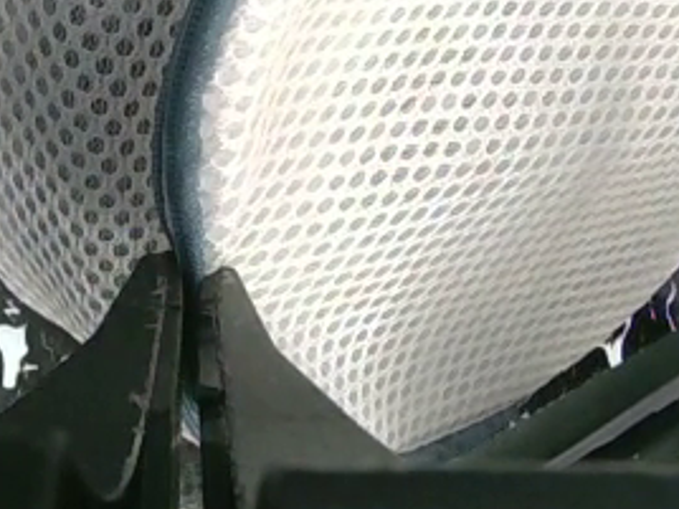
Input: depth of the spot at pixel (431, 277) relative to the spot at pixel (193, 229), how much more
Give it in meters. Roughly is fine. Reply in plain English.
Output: That's about 0.05 m.
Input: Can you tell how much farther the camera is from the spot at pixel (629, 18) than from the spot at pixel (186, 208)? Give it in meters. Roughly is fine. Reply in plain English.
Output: by 0.04 m
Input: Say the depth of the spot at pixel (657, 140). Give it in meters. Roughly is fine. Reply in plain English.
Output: Around 0.20 m.
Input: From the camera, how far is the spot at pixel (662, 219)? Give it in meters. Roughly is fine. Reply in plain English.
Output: 0.22 m, roughly.
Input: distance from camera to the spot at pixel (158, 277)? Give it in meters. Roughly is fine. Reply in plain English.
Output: About 0.13 m.
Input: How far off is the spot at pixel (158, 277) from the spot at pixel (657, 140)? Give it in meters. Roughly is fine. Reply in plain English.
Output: That's roughly 0.11 m.
